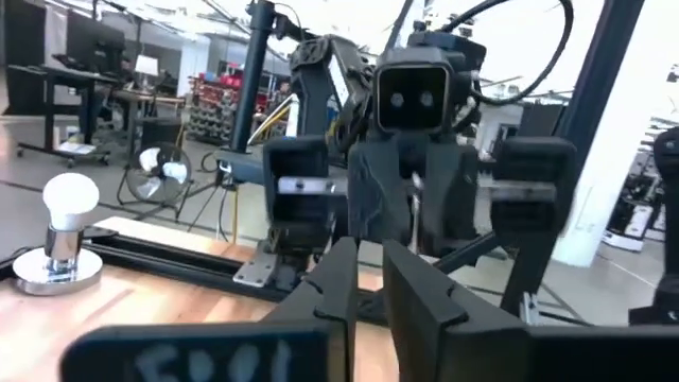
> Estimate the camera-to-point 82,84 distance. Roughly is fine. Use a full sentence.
The z-distance from the camera to point 82,84 is 3.5 meters.
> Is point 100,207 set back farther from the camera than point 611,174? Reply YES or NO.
NO
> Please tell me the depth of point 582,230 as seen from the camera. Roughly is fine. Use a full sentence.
In this image, the depth of point 582,230 is roughly 3.6 meters.
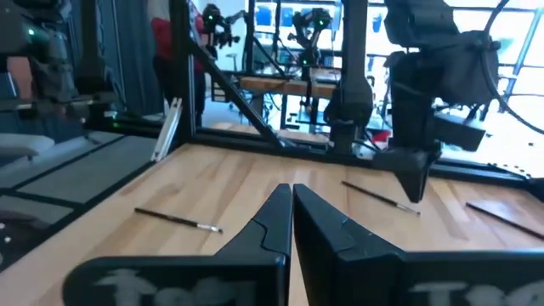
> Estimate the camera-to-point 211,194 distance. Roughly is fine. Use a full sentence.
The z-distance from the camera to point 211,194 is 0.5 meters.
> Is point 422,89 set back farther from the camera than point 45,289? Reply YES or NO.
YES
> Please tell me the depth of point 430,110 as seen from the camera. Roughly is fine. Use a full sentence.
In this image, the depth of point 430,110 is roughly 0.3 meters.
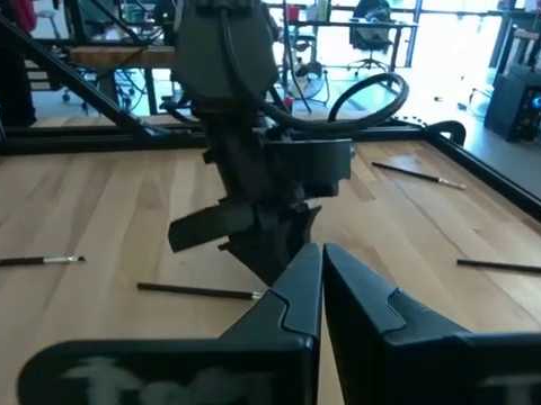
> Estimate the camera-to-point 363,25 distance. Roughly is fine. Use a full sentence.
The z-distance from the camera to point 363,25 is 3.9 meters.
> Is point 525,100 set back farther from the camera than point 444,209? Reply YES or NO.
YES
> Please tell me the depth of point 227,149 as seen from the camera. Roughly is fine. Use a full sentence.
In this image, the depth of point 227,149 is roughly 0.3 meters.
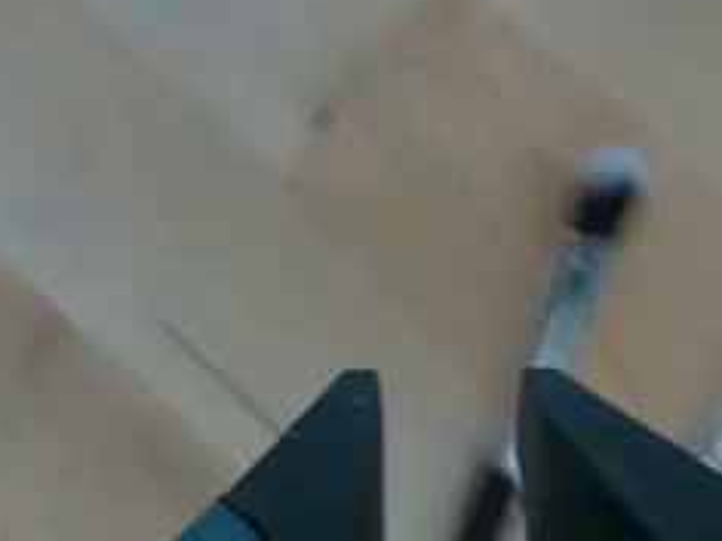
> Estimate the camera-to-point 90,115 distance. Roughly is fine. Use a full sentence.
The z-distance from the camera to point 90,115 is 0.2 meters.
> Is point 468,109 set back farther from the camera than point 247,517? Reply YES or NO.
YES
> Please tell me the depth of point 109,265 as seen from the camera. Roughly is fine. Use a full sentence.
In this image, the depth of point 109,265 is roughly 0.2 meters.
